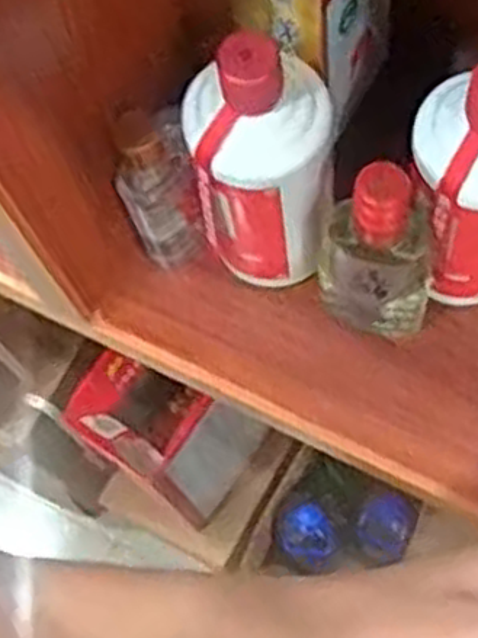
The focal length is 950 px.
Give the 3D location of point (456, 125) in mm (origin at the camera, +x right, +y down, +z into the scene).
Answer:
(110, -97, 471)

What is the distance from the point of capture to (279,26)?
48.9cm

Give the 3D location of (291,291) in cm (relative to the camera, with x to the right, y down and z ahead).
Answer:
(3.4, -1.7, 60.6)

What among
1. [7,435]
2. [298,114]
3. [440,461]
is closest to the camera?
[298,114]

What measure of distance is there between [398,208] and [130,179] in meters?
0.16

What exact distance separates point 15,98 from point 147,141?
0.227 feet

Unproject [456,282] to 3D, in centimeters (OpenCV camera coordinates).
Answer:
(12.8, -2.1, 54.8)

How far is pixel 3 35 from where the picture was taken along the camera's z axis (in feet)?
1.53

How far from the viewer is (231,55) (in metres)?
0.45

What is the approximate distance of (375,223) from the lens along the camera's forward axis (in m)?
0.46

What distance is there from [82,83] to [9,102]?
3.7cm

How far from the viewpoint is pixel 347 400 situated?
57.6cm

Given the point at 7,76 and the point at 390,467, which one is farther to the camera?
the point at 390,467

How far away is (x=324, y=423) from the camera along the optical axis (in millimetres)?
573

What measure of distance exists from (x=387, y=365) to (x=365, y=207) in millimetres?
156

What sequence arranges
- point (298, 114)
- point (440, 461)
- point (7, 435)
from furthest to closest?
point (7, 435) > point (440, 461) > point (298, 114)

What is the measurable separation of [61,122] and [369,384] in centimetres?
23.2

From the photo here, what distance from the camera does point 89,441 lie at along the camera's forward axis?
3.657 ft

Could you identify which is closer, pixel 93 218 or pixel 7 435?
pixel 93 218

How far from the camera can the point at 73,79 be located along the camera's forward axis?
0.50 m

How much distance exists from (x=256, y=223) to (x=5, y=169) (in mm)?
138

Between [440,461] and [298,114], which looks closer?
[298,114]

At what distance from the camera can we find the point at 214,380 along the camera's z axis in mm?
589
